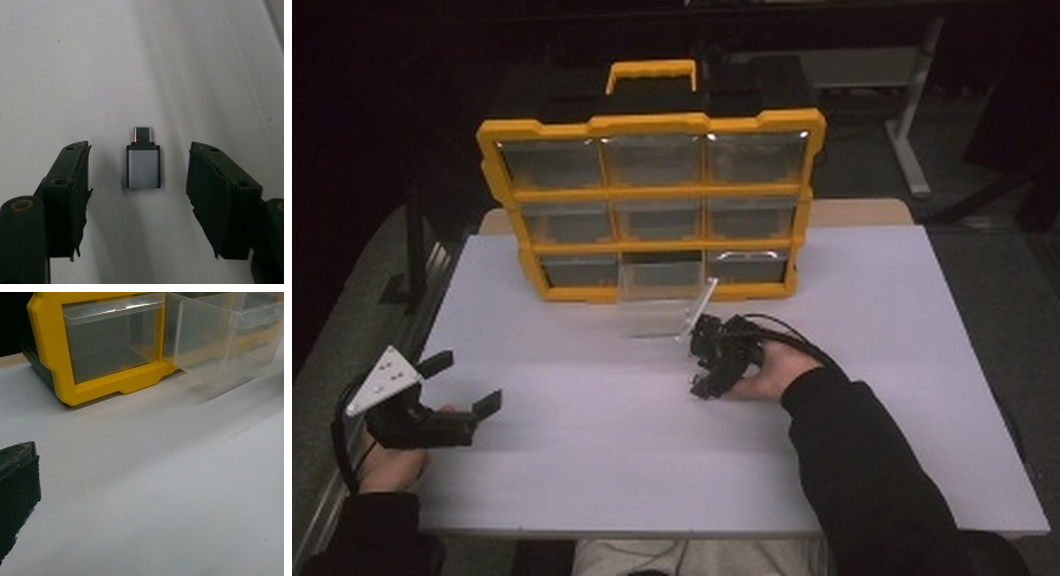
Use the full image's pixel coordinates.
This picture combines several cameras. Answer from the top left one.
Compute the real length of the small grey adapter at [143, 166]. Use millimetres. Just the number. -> 27
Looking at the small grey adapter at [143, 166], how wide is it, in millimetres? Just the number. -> 14
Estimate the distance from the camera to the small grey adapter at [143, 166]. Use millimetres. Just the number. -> 111
